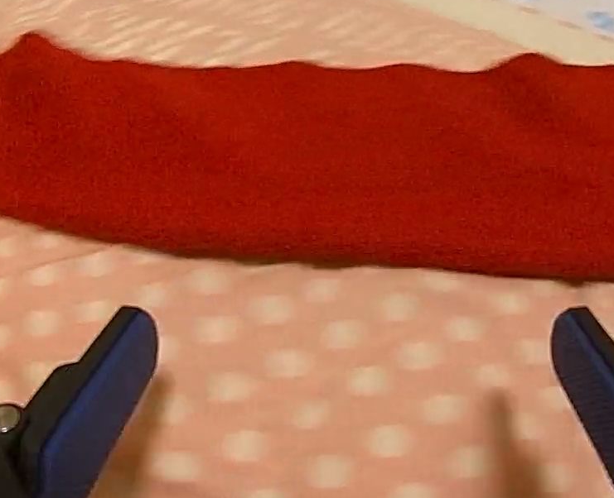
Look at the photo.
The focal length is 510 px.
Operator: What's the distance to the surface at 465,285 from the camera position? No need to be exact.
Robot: 7 inches.
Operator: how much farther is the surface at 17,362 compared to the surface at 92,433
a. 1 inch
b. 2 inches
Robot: b
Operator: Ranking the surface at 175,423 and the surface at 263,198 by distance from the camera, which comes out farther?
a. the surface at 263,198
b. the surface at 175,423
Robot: a
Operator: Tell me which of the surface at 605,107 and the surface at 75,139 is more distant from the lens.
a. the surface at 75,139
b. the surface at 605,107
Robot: b
